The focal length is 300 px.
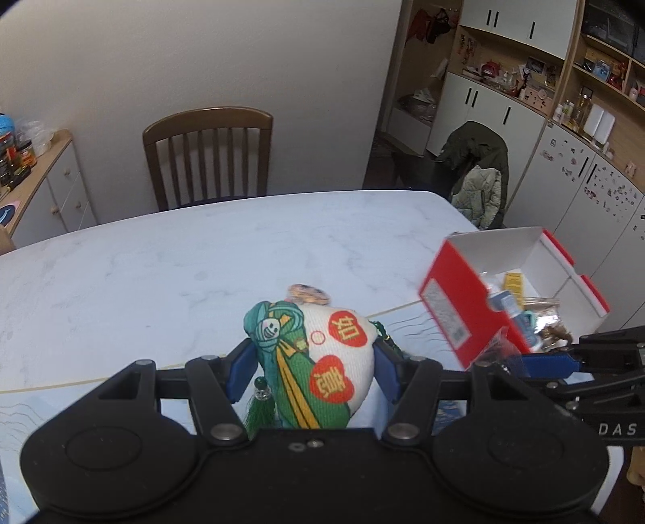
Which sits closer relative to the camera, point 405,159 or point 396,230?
point 396,230

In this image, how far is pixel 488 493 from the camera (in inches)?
1.47

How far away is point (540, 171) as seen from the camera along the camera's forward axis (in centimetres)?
149.9

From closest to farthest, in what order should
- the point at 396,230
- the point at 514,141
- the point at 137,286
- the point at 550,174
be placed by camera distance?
the point at 137,286 → the point at 396,230 → the point at 550,174 → the point at 514,141

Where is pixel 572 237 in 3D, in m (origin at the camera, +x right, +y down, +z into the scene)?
(1.630, -0.242, 1.388)

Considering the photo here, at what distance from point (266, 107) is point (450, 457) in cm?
119.7

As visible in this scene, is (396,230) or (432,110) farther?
(432,110)

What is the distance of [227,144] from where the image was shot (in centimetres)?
97.2

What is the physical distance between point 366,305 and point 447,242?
13.8cm

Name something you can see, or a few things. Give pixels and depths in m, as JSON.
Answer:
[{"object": "stuffed embroidered sachet", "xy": [323, 363], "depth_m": 0.128}, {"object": "marble-patterned bench", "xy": [161, 273], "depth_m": 0.395}, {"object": "red-and-white cardboard box", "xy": [463, 306], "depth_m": 0.340}]

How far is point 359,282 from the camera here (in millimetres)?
433

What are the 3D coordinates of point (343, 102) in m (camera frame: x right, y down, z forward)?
(0.113, -0.727, 1.113)

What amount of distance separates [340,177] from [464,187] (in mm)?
605

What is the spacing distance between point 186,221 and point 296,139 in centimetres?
85.1

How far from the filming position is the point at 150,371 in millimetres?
85

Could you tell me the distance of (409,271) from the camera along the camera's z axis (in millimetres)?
461

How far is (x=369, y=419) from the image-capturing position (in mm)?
293

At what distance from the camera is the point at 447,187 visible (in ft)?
4.62
